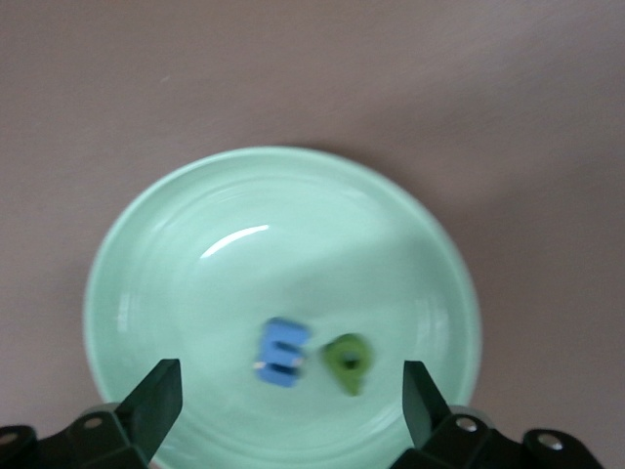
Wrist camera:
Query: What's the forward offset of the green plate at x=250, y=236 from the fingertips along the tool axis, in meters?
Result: 0.044
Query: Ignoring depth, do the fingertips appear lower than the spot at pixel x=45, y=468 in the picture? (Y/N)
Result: N
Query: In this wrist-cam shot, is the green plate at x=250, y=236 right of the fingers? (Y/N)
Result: N
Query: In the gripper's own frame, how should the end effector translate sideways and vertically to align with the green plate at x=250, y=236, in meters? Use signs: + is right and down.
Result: -0.025, -0.060
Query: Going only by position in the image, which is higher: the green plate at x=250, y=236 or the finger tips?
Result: the green plate at x=250, y=236
